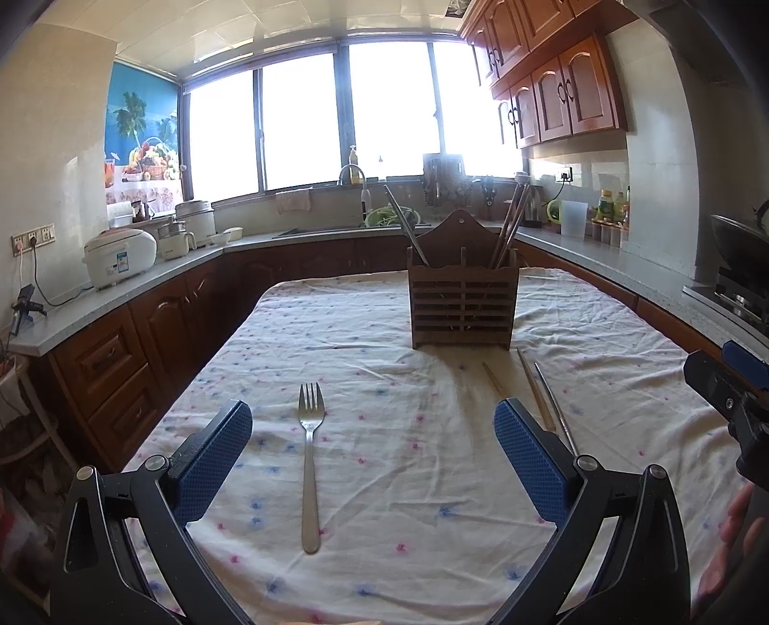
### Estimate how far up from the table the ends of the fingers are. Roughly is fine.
12 cm

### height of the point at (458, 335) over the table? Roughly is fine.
2 cm

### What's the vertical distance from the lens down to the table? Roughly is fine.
21 cm

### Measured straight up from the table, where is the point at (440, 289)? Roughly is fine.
8 cm

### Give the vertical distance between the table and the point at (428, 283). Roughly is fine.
9 cm

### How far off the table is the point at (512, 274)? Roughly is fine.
10 cm

